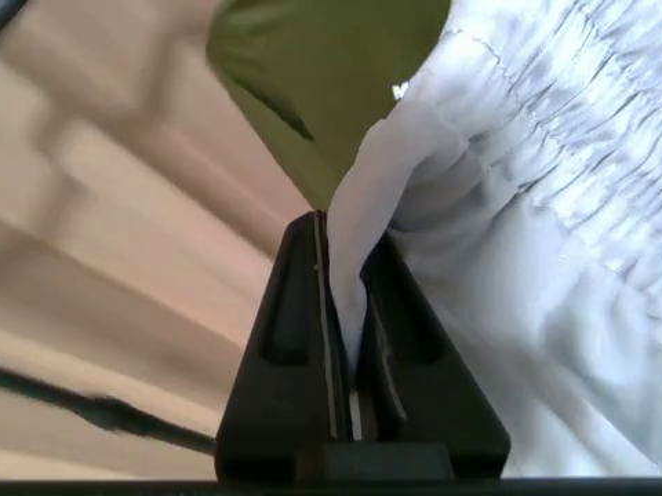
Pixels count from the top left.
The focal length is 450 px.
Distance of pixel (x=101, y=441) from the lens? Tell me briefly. Somewhere near 28.8 inches.
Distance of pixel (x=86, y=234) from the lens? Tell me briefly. Somewhere near 23.2 inches.
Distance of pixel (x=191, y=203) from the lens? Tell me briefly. Somewhere near 21.0 inches.
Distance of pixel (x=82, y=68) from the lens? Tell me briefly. Somewhere near 19.2 inches.
